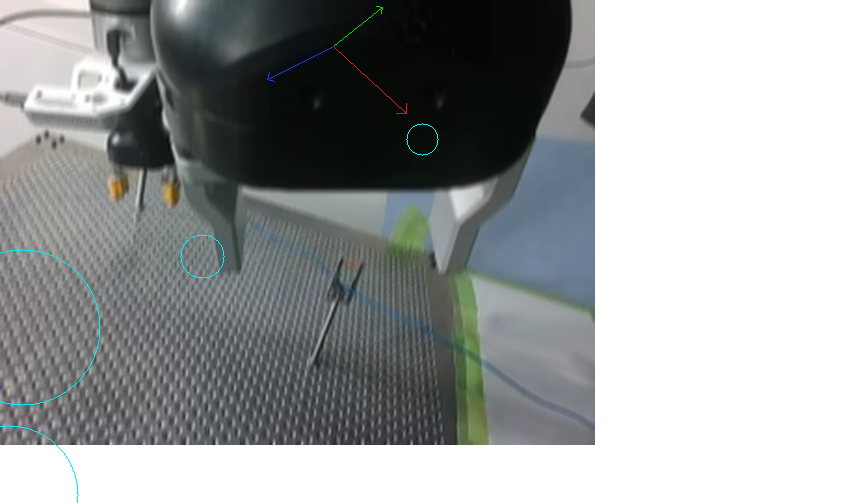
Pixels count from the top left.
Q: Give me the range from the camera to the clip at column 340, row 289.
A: ~68.1 cm
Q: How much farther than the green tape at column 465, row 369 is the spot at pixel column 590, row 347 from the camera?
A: ~17.1 cm
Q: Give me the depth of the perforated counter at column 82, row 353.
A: ~65.0 cm
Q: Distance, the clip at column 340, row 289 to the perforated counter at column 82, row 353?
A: ~31.0 cm
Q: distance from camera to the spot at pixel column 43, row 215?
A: ~85.7 cm
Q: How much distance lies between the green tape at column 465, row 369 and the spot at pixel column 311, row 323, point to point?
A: ~23.2 cm
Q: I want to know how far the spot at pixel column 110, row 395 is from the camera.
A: ~61.0 cm
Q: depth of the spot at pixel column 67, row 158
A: ~102.9 cm
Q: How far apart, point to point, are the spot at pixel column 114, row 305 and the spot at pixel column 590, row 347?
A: ~79.6 cm
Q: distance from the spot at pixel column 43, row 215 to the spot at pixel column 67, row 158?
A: ~20.5 cm
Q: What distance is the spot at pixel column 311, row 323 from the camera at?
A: ~80.9 cm
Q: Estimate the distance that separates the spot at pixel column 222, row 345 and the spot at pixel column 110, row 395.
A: ~15.6 cm
